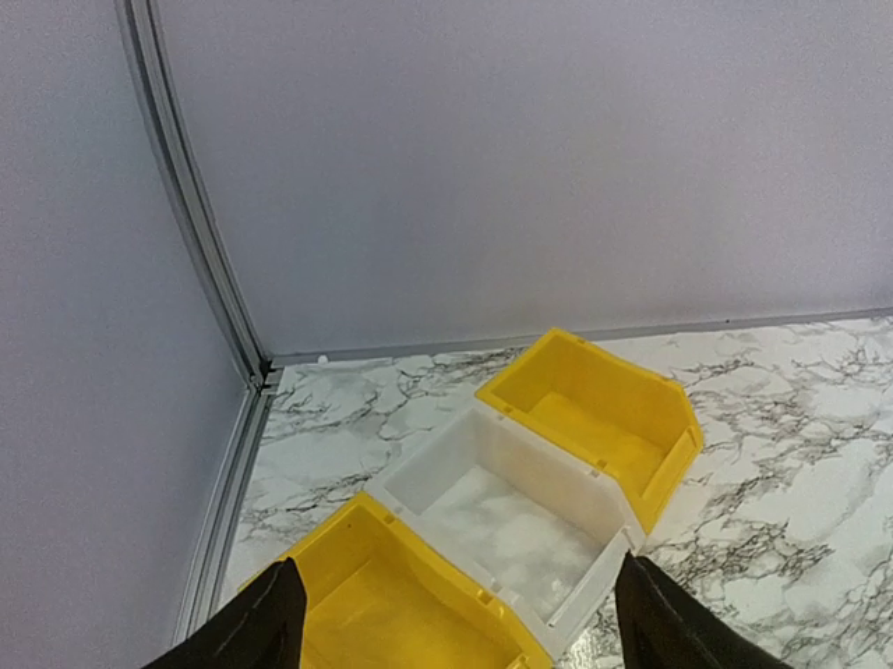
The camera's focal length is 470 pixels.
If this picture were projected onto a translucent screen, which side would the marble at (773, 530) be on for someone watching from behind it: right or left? left
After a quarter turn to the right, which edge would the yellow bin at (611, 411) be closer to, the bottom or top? bottom
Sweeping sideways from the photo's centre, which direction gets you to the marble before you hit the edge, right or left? right
